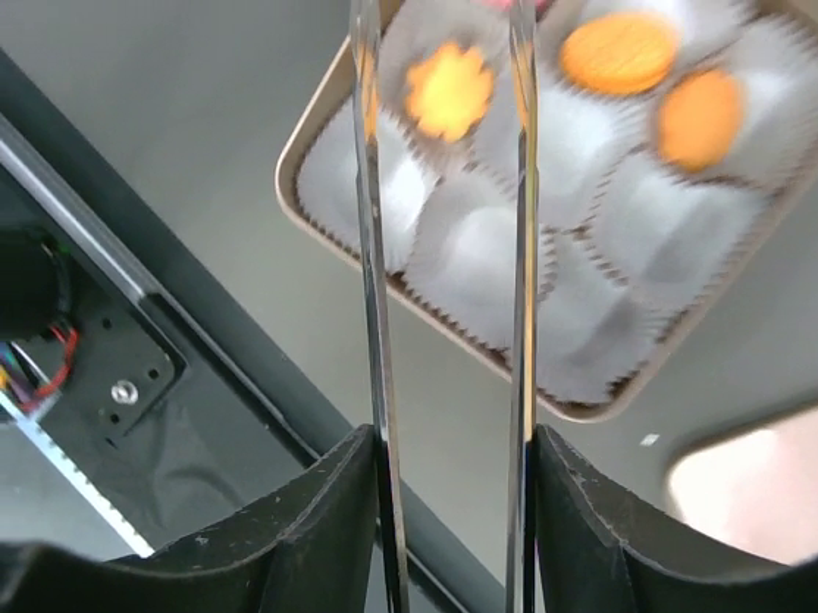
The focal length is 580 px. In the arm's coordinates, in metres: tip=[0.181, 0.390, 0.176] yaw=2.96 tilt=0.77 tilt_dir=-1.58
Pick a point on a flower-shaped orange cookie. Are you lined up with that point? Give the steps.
Flower-shaped orange cookie: pixel (451, 84)
Going straight down, the gripper lands at: (499, 372)
Offset right in the image ~ -0.026 m
Offset up in the image ~ 0.132 m
Image right, in the arm's axes = (cos(yaw), sin(yaw)) = (cos(2.96), sin(2.96)) = (-0.984, 0.181)
Image up, in the arm's axes = (-sin(yaw), cos(yaw)) = (-0.181, -0.984)
Move = offset right * image right + offset up * image up = -0.026 * (-0.984, 0.181) + 0.132 * (-0.181, -0.984) = (0.002, -0.135) m
Target = tip + move = (0.181, 0.390) + (0.002, -0.135) = (0.183, 0.255) m
Distance to move = sqrt(0.002**2 + (-0.135)**2) = 0.135 m
Lined up (within 0.02 m)? 0.135 >= 0.02, so no
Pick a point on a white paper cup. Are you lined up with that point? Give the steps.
White paper cup: pixel (461, 268)
Going straight down, the gripper lands at: (499, 372)
Offset right in the image ~ -0.022 m
Offset up in the image ~ 0.048 m
Image right, in the arm's axes = (cos(yaw), sin(yaw)) = (cos(2.96), sin(2.96)) = (-0.984, 0.181)
Image up, in the arm's axes = (-sin(yaw), cos(yaw)) = (-0.181, -0.984)
Move = offset right * image right + offset up * image up = -0.022 * (-0.984, 0.181) + 0.048 * (-0.181, -0.984) = (0.013, -0.051) m
Target = tip + move = (0.181, 0.390) + (0.013, -0.051) = (0.194, 0.339) m
Distance to move = sqrt(0.013**2 + (-0.051)**2) = 0.053 m
Lined up (within 0.02 m)? 0.053 >= 0.02, so no
